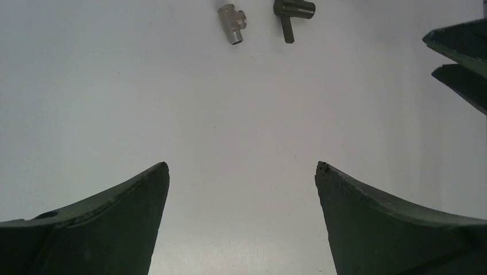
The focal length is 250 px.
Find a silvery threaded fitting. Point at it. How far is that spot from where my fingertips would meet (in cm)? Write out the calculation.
Where the fingertips would meet: pixel (242, 167), depth: about 14.9 cm
Silvery threaded fitting: pixel (232, 17), depth: about 34.8 cm
Forward = object depth - fingertip depth = 34.8 - 14.9 = 19.9 cm
Right of the fingertips: about -1.6 cm
Down from the fingertips: about -19.0 cm
Total distance = sqrt(forward^2 + right^2 + down^2) = sqrt(19.9^2 + (-1.6)^2 + (-19.0)^2) = 27.6 cm
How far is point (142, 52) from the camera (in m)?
0.320
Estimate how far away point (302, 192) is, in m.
0.403
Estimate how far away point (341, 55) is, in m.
0.451
